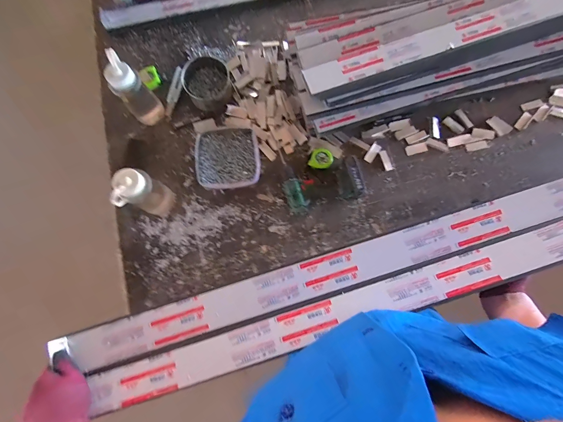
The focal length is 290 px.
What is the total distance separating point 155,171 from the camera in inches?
35.15

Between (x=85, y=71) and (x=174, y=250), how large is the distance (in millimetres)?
1081

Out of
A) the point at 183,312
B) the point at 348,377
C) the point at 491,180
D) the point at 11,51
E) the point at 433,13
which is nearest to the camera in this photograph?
the point at 348,377

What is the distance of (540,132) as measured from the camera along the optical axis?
90.4cm

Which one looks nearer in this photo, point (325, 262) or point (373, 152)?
point (325, 262)

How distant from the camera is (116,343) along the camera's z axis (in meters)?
0.556

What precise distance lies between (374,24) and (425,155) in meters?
0.402

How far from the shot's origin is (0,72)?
110.2cm

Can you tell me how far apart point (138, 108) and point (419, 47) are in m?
0.795

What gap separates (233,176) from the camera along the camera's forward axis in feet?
2.826

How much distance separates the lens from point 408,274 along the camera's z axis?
554 millimetres

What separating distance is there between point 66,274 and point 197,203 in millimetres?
723

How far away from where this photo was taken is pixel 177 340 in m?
0.547

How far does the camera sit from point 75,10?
4.210 feet

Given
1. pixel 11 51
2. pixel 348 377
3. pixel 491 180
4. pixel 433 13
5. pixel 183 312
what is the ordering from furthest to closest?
pixel 11 51, pixel 491 180, pixel 433 13, pixel 183 312, pixel 348 377

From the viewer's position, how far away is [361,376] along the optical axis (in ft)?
0.952

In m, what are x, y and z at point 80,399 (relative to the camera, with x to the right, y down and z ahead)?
(-0.359, 0.336, 0.509)

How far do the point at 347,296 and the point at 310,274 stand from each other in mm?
80

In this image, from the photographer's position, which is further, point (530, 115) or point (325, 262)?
point (530, 115)

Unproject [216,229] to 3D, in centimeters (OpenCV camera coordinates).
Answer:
(-19.5, 5.6, 85.2)

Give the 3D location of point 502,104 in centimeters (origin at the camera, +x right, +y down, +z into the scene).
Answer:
(68.8, -33.3, 88.8)

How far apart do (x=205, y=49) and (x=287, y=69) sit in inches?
11.60

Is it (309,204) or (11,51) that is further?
(11,51)
